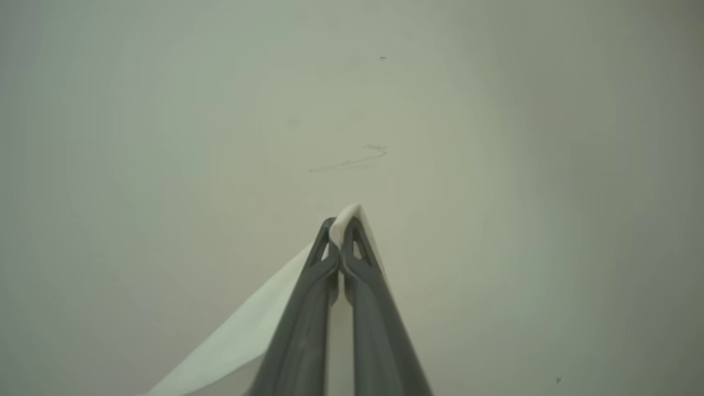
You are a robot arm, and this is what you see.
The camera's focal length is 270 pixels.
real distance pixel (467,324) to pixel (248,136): 405 mm
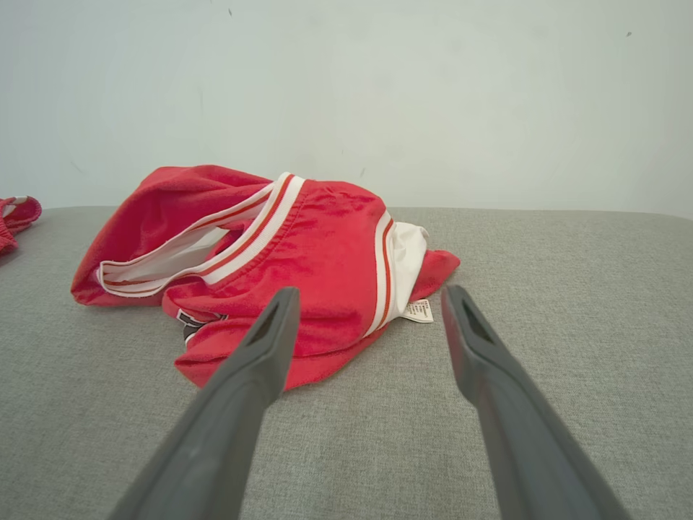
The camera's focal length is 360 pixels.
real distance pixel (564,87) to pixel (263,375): 601 mm
